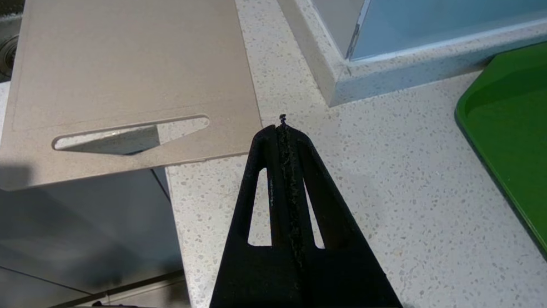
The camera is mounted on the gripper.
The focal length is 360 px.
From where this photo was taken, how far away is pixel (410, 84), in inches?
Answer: About 15.0 inches.
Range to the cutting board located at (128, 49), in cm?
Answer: 40.2 centimeters.
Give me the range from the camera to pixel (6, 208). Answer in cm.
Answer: Estimated at 38.7 centimeters.
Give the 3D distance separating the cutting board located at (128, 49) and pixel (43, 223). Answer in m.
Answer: Just about 0.254 meters.
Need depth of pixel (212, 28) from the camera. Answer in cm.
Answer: The depth is 42.6 centimeters.
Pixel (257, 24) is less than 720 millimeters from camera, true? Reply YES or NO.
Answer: YES.
